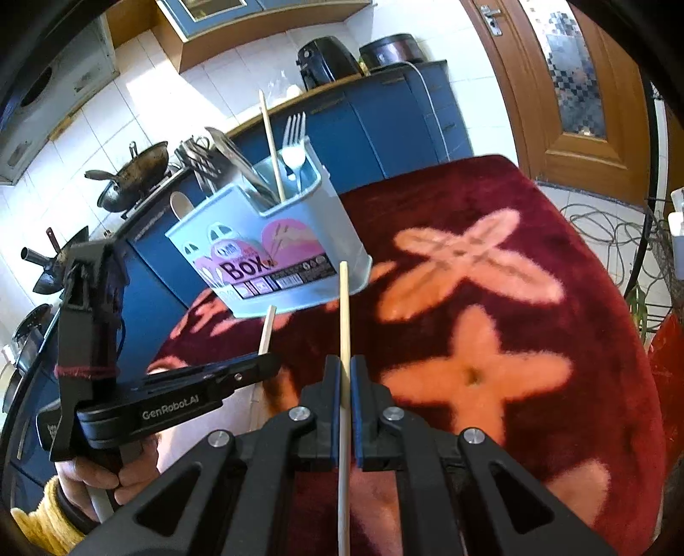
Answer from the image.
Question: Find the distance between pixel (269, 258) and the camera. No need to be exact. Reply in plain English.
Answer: Looking through the camera, pixel (269, 258) is about 227 millimeters away.

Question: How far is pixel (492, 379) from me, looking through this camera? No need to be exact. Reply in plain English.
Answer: Pixel (492, 379) lies at roughly 121 millimeters from the camera.

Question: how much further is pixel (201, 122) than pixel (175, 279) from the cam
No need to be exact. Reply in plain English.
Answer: The depth of pixel (201, 122) minus the depth of pixel (175, 279) comes out to 240 millimeters.

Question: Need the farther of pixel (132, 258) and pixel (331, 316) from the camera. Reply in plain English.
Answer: Measured from the camera, the farther of pixel (132, 258) and pixel (331, 316) is pixel (132, 258).

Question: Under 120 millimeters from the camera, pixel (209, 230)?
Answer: no

